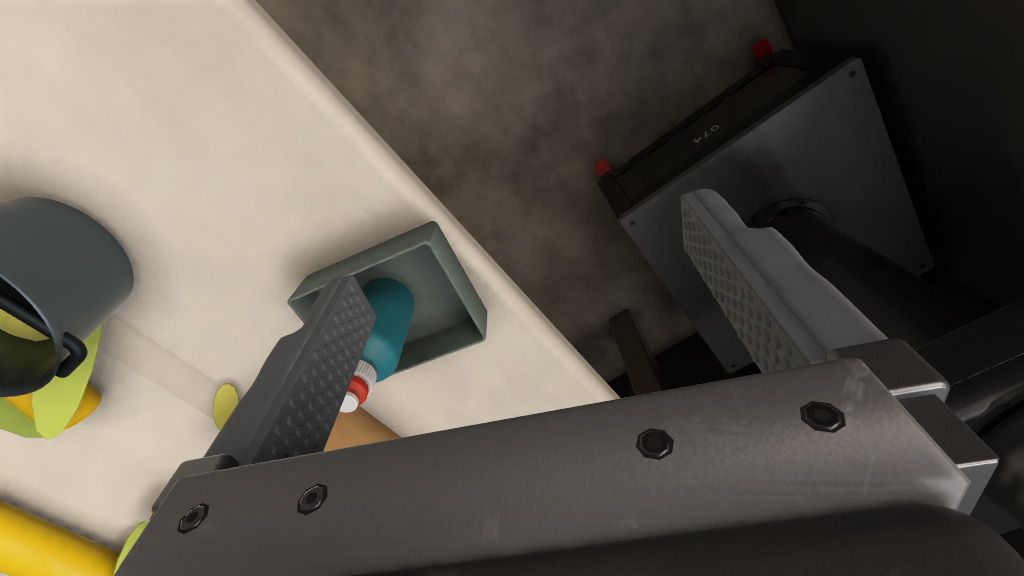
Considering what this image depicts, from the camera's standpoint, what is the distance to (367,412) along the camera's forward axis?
51.5 cm

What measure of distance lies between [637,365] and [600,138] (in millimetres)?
567

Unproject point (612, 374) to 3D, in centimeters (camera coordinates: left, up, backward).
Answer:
(-32.5, -28.0, -146.6)

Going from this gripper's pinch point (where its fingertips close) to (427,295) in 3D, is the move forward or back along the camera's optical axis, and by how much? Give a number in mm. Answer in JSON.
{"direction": "forward", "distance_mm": 282}

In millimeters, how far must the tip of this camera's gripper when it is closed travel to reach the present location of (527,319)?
307

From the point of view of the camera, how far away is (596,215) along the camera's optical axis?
1188 mm

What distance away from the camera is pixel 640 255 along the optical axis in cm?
124.9

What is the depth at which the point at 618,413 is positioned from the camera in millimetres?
65

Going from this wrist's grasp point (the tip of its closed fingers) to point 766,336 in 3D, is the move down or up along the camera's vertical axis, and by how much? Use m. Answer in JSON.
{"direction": "down", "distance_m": 0.019}

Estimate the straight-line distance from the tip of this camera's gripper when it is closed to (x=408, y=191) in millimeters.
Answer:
262

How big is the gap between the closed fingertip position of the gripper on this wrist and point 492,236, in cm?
106.8

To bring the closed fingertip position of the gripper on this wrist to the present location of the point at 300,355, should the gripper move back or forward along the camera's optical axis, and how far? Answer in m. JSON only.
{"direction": "back", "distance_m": 0.030}

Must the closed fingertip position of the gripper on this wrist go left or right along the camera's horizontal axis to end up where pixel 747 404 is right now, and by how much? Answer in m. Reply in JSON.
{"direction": "right", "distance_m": 0.031}

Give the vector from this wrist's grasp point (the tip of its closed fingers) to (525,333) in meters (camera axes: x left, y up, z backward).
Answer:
(-0.013, -0.056, -0.310)

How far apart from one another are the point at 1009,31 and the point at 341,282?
31.99 inches

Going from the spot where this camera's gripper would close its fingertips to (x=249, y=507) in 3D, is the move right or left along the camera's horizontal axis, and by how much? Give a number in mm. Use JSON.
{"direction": "left", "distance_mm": 41}

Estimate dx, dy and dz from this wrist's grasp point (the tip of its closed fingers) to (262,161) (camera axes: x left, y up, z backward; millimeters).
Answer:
(206, 95, -218)

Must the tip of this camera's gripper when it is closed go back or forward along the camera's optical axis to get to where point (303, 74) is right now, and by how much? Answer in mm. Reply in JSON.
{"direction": "forward", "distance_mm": 190}

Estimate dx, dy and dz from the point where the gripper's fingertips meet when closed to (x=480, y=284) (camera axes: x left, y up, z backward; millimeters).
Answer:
(31, -6, -280)

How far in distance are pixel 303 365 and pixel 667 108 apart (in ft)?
3.657
